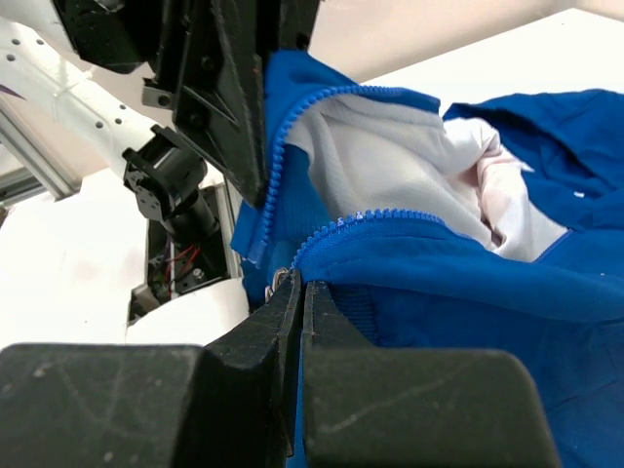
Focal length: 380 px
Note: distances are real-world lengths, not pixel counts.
- distance from point (x=158, y=194) to point (x=488, y=105): 0.451 meters
- point (x=407, y=18) depth: 0.726 meters
- point (x=519, y=136) distance to camera: 0.499 meters
- point (x=29, y=264) distance from point (x=519, y=136): 0.734 meters
- lens-to-point (x=29, y=264) distance: 0.581 meters
